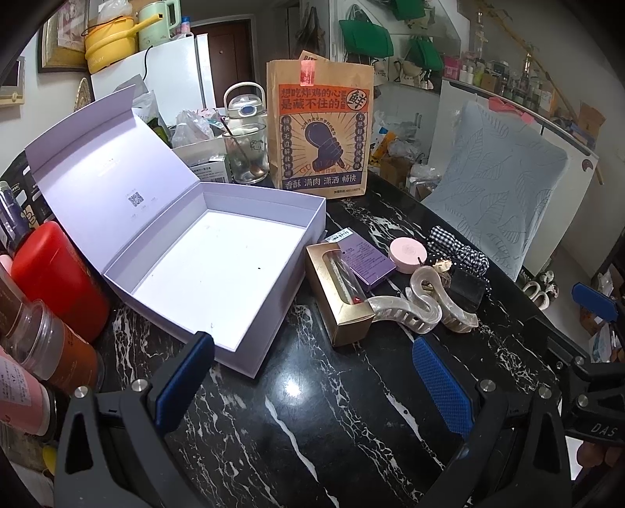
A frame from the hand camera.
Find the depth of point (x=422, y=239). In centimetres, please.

33.5

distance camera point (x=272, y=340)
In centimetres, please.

22.9

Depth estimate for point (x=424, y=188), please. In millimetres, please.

1455

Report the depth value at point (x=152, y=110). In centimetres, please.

40.5

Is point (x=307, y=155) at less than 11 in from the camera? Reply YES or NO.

NO.

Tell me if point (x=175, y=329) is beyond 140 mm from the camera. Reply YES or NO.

YES.

